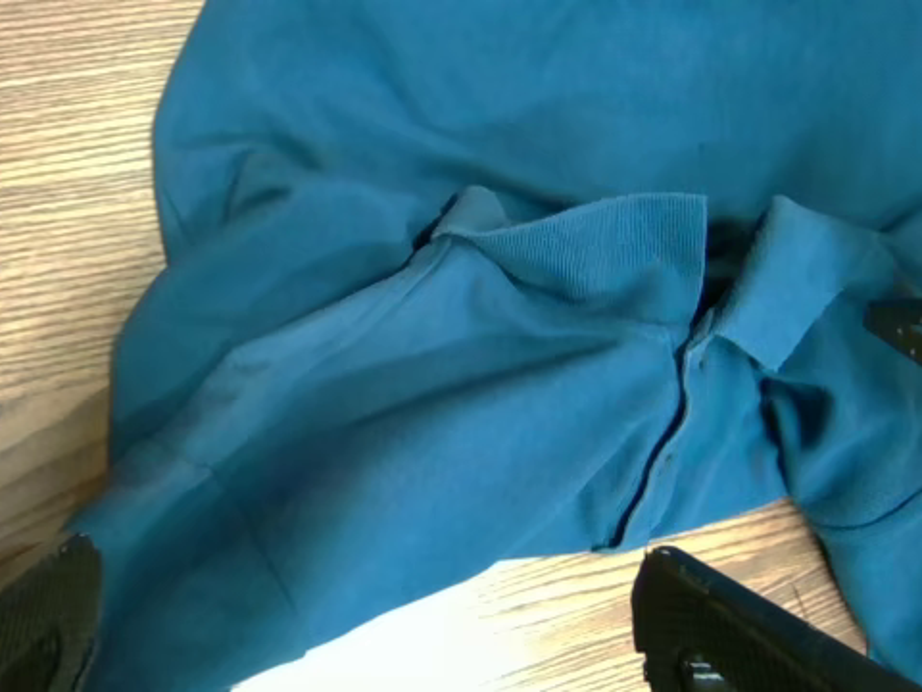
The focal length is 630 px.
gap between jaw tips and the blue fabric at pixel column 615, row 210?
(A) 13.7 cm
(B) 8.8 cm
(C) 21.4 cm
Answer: C
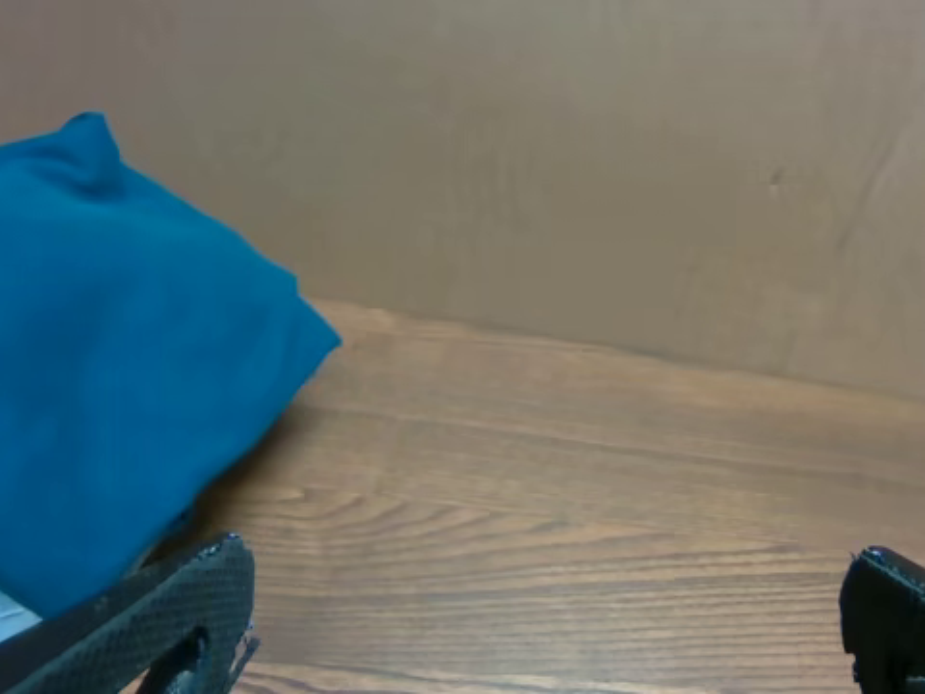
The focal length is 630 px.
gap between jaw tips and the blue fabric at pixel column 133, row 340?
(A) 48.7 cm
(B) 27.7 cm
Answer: B
